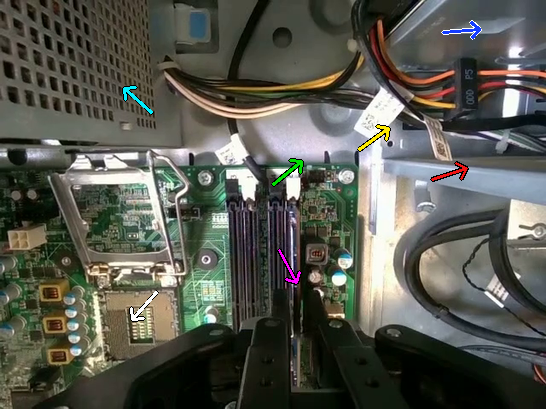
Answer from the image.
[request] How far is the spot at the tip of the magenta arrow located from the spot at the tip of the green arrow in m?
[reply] about 0.064 m
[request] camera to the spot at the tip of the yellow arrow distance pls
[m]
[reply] about 0.174 m
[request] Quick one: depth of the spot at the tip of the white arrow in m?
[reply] about 0.185 m
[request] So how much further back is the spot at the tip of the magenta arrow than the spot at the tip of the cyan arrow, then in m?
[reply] about 0.054 m
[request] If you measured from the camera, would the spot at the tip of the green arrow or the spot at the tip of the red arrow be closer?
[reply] the spot at the tip of the red arrow
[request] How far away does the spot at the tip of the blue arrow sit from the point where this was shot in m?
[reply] about 0.112 m
